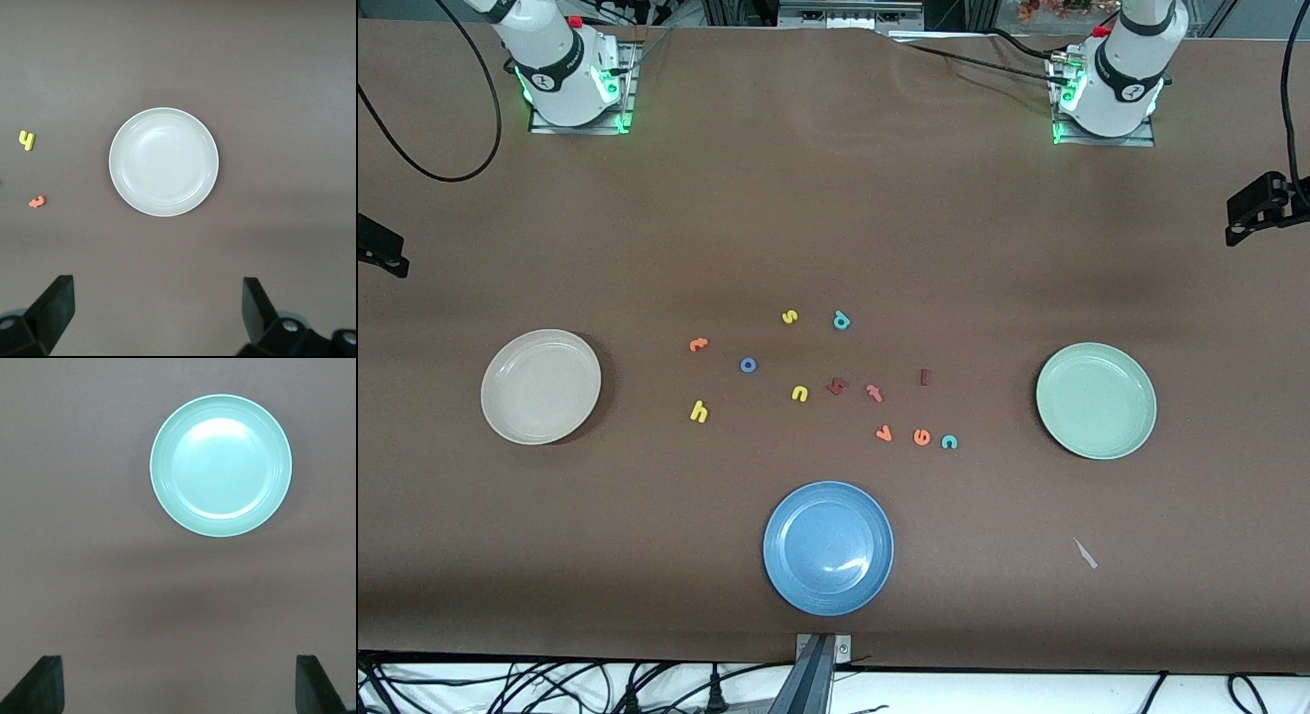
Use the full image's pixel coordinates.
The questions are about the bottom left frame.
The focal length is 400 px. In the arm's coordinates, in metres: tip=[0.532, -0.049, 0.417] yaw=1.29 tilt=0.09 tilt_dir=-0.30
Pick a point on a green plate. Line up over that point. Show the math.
Green plate: pixel (220, 465)
Where the gripper would land: (199, 506)
Offset right in the image ≈ 0.032 m
Offset up in the image ≈ 0.058 m
Image right, in the arm's axes = (cos(yaw), sin(yaw)) = (cos(1.29), sin(1.29)) = (0.277, 0.961)
Image up, in the arm's axes = (-sin(yaw), cos(yaw)) = (-0.961, 0.277)
Move = offset right × image right + offset up × image up = 0.032 × (0.277, 0.961) + 0.058 × (-0.961, 0.277) = (-0.047, 0.047) m
New position = tip + move = (0.532, -0.049) + (-0.047, 0.047) = (0.485, -0.002) m
Length of the move = √((-0.047)² + 0.047²) = 0.066 m
Lined up already (within 0.02 m)? 0.066 ≥ 0.02, so no
